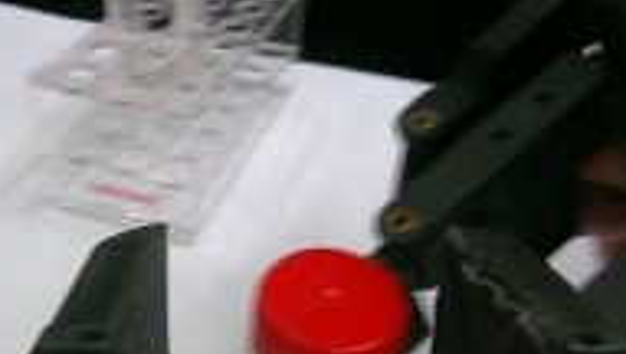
From the lens, the spot at pixel (132, 132) is about 395 millimeters away.
The depth of the spot at pixel (18, 250) is 319 millimeters.
The 3D distance between the spot at pixel (575, 57) and the spot at pixel (18, 250) comes to 262 millimeters.
The distance between the lens and the spot at pixel (303, 352) is 92 millimeters.
Along the camera's viewing axis, the spot at pixel (476, 80) is 150 millimeters out.
The spot at pixel (594, 181) is at a depth of 155 millimeters.
